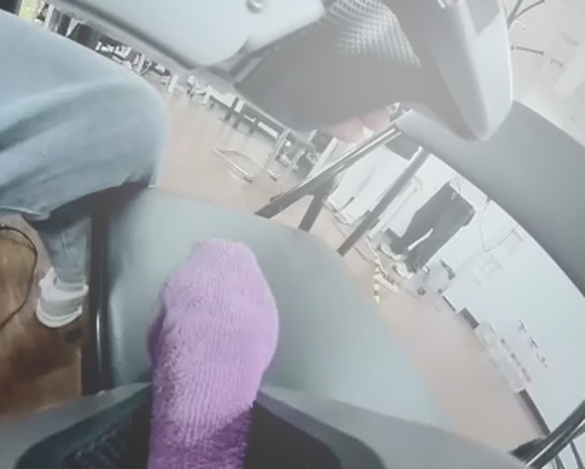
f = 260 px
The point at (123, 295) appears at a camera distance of 0.14 m.
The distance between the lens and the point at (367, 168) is 2.51 m.
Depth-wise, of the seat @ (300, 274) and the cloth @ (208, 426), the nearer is the cloth.
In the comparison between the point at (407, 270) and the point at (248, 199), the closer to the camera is the point at (248, 199).
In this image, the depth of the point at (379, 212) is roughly 1.33 m.
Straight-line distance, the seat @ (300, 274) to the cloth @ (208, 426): 0.25 m.
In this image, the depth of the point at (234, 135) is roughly 2.88 m.
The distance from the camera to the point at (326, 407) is 0.08 m.
